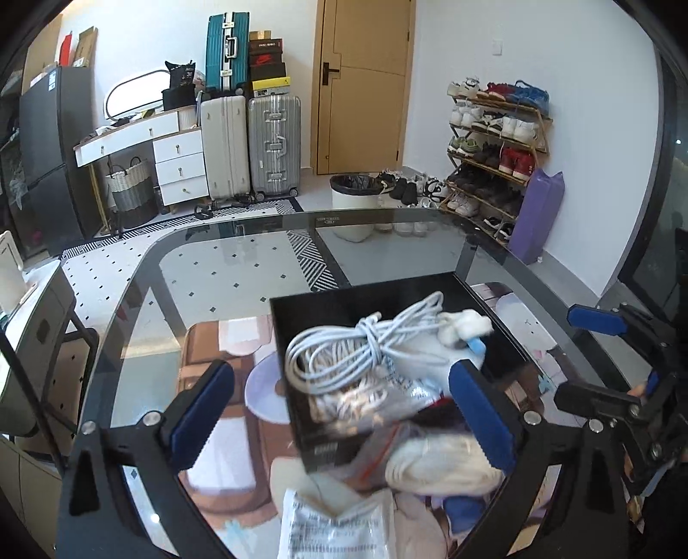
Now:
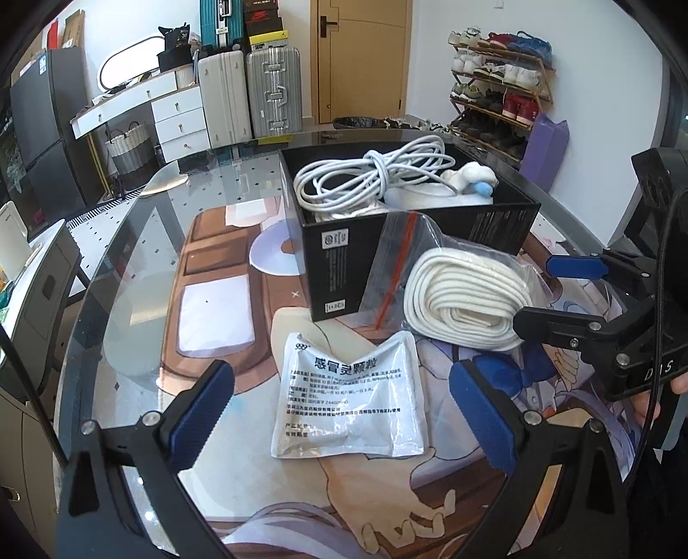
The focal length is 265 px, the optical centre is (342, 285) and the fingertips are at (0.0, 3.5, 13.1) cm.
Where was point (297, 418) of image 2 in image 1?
[296, 553]
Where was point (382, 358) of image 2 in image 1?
[364, 514]
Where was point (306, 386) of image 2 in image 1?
[302, 532]
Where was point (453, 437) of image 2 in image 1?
out of view
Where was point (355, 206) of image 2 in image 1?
[347, 386]
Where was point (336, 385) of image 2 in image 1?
[326, 530]
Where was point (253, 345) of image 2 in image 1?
[254, 490]
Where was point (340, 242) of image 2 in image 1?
[331, 447]
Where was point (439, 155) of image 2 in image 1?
[434, 309]
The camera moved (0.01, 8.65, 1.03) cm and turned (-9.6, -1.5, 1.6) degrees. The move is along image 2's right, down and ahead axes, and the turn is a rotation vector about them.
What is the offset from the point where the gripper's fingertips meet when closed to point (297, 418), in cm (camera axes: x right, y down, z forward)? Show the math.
In image 1: (296, 553)
Lens distortion: too large to triangulate
Estimated depth ≈ 11.7 cm
Right of the camera ≈ -2.2 cm
Down from the camera ≈ 6.5 cm
Offset = (right, down, depth) - fingertips = (-2.2, 6.5, 11.7) - (0.0, 3.5, 13.1) = (-2.2, 3.0, -1.4) cm
Between the fingers? no
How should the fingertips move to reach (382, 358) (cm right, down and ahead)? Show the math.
In image 1: (364, 514)
Lens distortion: too large to triangulate
Estimated depth ≈ 13.5 cm
Right of the camera = (x - centre x) · depth / focal length = (382 - 342) · 13.5 / 265 = 2.0 cm
Down from the camera = (y - centre y) · depth / focal length = (358 - 285) · 13.5 / 265 = 3.7 cm
Offset = (right, down, depth) - fingertips = (2.0, 3.7, 13.5) - (0.0, 3.5, 13.1) = (2.0, 0.2, 0.4) cm
Between the fingers? maybe
